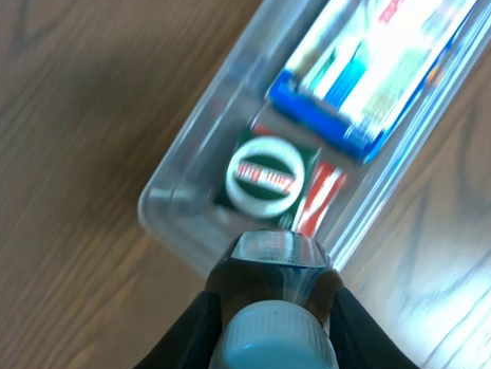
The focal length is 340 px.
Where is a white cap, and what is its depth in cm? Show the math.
Pixel: (274, 342)
Edge pixels: (220, 337), (327, 337)
Size in pixels = 327 - 220 = 107 px
Actual size ≈ 2.4 cm
Distance from the camera = focal length · actual size / size in pixels = 340 · 2.4 / 107 = 7.6 cm
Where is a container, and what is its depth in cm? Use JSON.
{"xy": [191, 223], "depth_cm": 31.9}
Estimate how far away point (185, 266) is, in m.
0.318
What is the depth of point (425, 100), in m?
0.298
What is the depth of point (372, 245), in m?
0.296
